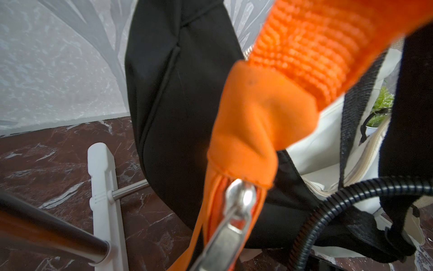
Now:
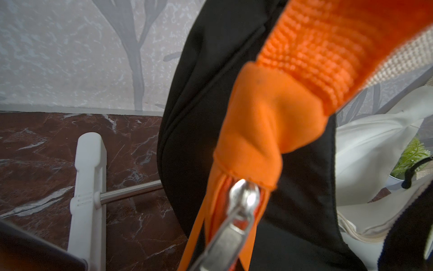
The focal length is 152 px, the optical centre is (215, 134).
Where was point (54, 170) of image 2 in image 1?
[67, 172]
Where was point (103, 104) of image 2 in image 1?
[98, 112]
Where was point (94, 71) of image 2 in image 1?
[83, 84]
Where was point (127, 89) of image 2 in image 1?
[115, 95]
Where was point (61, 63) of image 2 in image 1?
[54, 83]
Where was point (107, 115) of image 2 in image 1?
[102, 121]
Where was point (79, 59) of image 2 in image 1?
[68, 76]
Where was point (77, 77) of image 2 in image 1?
[70, 92]
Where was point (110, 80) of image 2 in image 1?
[99, 90]
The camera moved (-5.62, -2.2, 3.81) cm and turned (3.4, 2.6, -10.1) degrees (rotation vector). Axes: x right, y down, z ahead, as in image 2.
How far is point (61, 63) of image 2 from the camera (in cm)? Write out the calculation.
In image 1: (54, 83)
Lens distortion: small
With the camera's turn undone = (54, 83) rotated by (-3.4, -2.6, 10.1) degrees = (54, 62)
Shift in x = 54 − 61 = -7 px, too small to triangulate
Estimated depth ≈ 29.8 cm
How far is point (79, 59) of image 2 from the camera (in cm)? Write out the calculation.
In image 1: (68, 76)
Lens distortion: small
With the camera's turn undone = (68, 76) rotated by (-3.4, -2.6, 10.1) degrees = (70, 58)
Shift in x = 70 − 79 = -9 px, too small to triangulate
Estimated depth ≈ 30.2 cm
